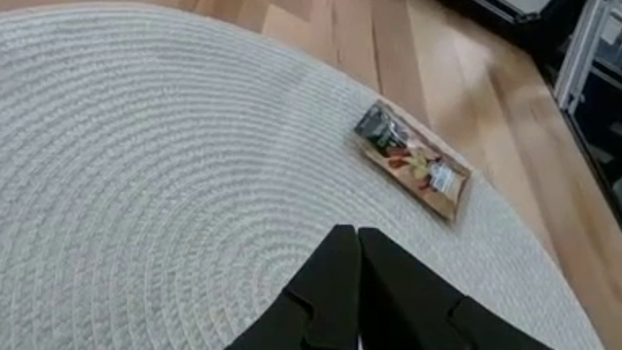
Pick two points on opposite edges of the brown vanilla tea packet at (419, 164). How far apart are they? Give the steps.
Actual size ~ 7.7 cm
Edges: (362, 119), (460, 197)
Apparent size = sqrt((460 - 362)**2 + (197 - 119)**2) = 125 px
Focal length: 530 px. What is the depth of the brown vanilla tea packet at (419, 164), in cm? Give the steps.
Depth = focal length * actual size / apparent size = 530 * 7.7 / 125 = 32.6 cm
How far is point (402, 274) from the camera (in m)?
0.08
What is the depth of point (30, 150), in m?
0.20
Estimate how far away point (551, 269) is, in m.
0.32
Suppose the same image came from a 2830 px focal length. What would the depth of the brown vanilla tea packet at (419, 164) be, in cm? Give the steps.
Depth = focal length * actual size / apparent size = 2830 * 7.7 / 125 = 174.3 cm
